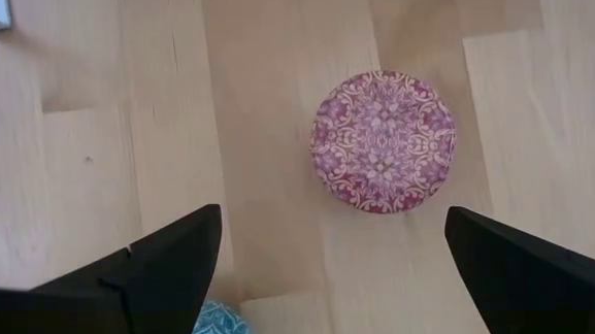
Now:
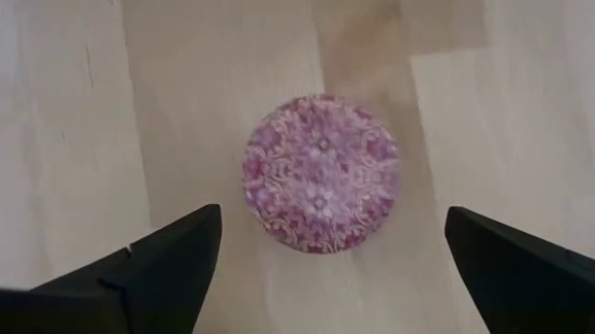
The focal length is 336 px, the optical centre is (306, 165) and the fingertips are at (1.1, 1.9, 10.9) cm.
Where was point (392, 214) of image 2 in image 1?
[447, 179]
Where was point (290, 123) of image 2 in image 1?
[354, 96]
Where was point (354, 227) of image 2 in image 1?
[412, 189]
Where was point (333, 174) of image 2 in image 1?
[393, 141]
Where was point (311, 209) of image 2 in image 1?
[373, 173]
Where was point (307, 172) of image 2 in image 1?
[369, 140]
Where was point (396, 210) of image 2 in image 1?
[451, 176]
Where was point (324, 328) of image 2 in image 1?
[377, 287]
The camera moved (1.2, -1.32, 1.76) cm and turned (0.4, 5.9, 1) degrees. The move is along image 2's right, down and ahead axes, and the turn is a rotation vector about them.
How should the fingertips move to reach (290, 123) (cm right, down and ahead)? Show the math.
Match in image 1: (354, 96)
Lens distortion: small
Without the rotation = (354, 96) rotated by (-0.4, -5.9, -1) degrees = (318, 99)
Disparity in x = 318 − 290 = 28 px
Pixels from centre = 318 − 306 = 12 px
Depth = (focal length × move right − pixels from centre × move ahead) ÷ disparity = (336 × 1.2 − 12 × 1.76) ÷ 28 = (403.2 − 21.12) ÷ 28 = 382.08 ÷ 28 = 13.6 cm
Right of the camera = (x − centre x) × depth ÷ focal length = (290 − 306) × 13.6 ÷ 336 = -0.6 cm
Down from the camera = (y − centre y) × depth ÷ focal length = (123 − 165) × 13.6 ÷ 336 = -1.7 cm
From the fingertips = (right, down, depth) − fingertips = (-0.6, -1.7, 13.6) − (1.1, 1.9, 10.9) = (-1.7, -3.6, 2.7) cm
Would the fingertips close on that exact spot? no
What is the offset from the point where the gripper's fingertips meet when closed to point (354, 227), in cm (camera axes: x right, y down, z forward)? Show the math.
Match in image 1: (412, 189)
Lens distortion: small
Without the rotation = (412, 189) rotated by (-0.4, -5.9, -1) degrees = (375, 189)
Disparity in y = 189 − 227 = -38 px
Pixels from centre = 189 − 165 = 24 px
Depth = (focal length × move down − pixels from centre × move ahead) ÷ disparity = (336 × (-1.32) − 24 × 1.76) ÷ (-38) = (-443.52 − 42.24) ÷ (-38) = -485.76 ÷ (-38) = 12.8 cm
Right of the camera = (x − centre x) × depth ÷ focal length = (354 − 306) × 12.8 ÷ 336 = 1.8 cm
Down from the camera = (y − centre y) × depth ÷ focal length = (227 − 165) × 12.8 ÷ 336 = 2.4 cm
From the fingertips = (right, down, depth) − fingertips = (1.8, 2.4, 12.8) − (1.1, 1.9, 10.9) = (0.7, 0.5, 1.9) cm
Would the fingertips close on that exact spot? no
